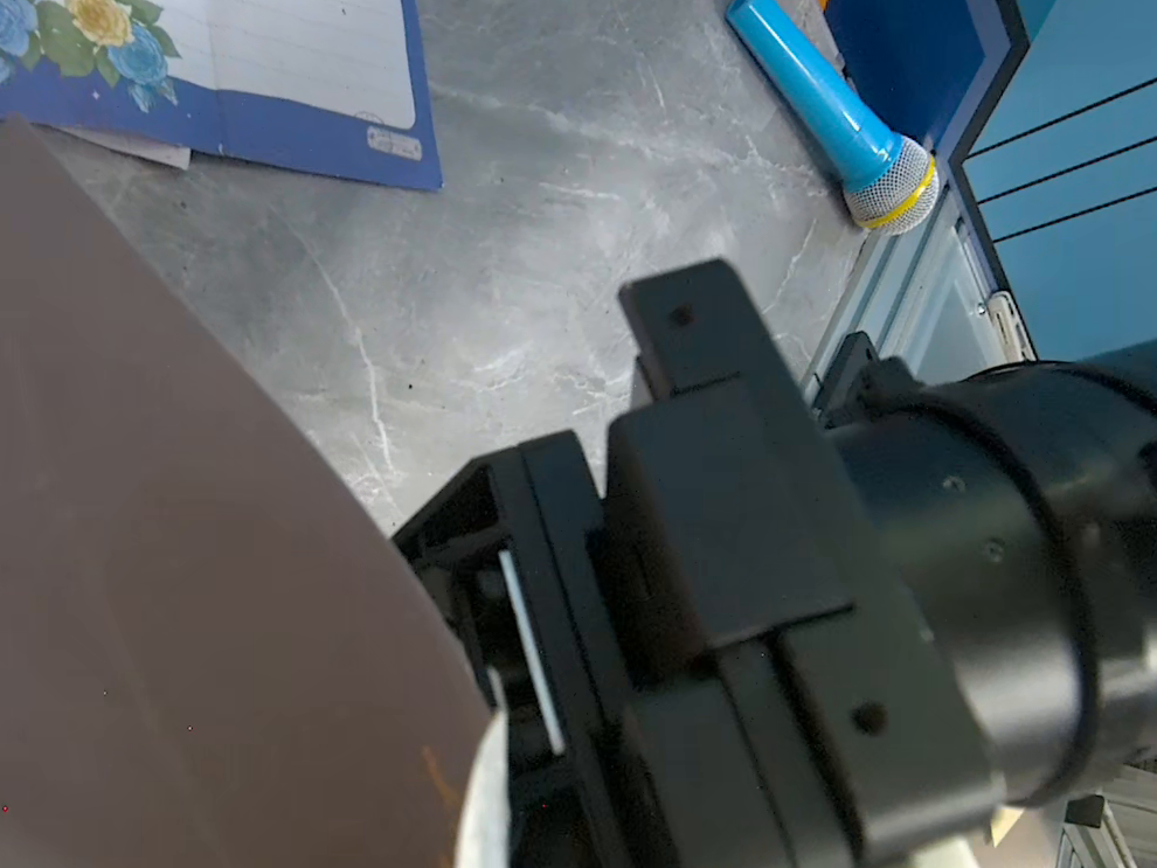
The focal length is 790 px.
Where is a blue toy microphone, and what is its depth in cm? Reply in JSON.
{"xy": [893, 185], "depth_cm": 47.8}
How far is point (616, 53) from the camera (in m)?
0.384
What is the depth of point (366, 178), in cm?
29.1
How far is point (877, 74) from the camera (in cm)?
59.3
